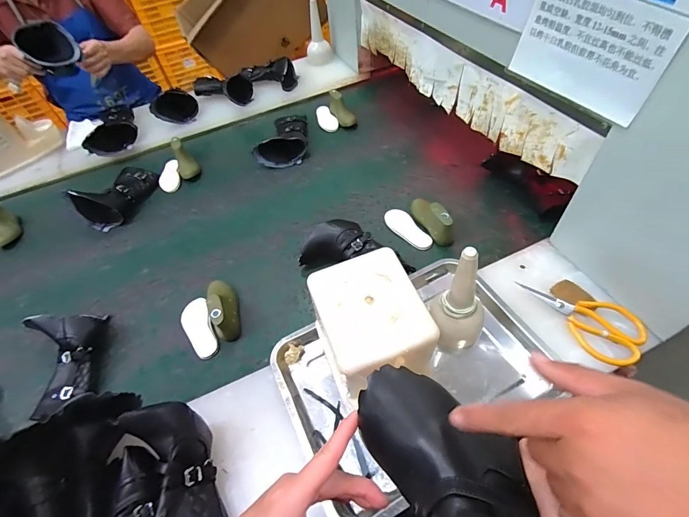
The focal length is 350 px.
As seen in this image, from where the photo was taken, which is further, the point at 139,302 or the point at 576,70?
the point at 139,302

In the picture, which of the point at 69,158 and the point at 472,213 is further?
the point at 69,158

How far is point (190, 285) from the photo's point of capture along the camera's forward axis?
0.758 metres

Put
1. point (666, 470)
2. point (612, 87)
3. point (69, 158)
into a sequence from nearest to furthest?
1. point (666, 470)
2. point (612, 87)
3. point (69, 158)

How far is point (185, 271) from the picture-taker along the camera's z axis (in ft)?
2.559

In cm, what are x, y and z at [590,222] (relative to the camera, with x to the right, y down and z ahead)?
(41.6, -6.1, 59.1)

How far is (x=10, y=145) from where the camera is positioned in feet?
3.330

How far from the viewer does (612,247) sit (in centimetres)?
57.6

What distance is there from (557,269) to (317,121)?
816 mm

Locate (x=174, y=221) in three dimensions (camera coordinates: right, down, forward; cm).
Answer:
(-43.4, -9.3, 89.3)

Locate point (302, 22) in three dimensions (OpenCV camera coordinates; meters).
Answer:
(-0.177, -0.984, 1.462)

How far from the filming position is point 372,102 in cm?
118.1

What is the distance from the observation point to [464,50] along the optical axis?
0.723 meters

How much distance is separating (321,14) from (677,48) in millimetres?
1180

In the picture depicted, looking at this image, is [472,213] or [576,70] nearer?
[576,70]

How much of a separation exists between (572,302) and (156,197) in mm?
1015

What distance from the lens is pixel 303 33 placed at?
149.1 cm

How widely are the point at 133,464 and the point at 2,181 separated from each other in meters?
0.977

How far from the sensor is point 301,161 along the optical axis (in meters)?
1.007

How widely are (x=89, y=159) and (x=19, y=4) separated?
0.610 metres

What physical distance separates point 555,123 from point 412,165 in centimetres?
39.7

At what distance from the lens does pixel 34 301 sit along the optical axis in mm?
761

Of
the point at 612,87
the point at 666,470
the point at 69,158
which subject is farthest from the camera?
the point at 69,158
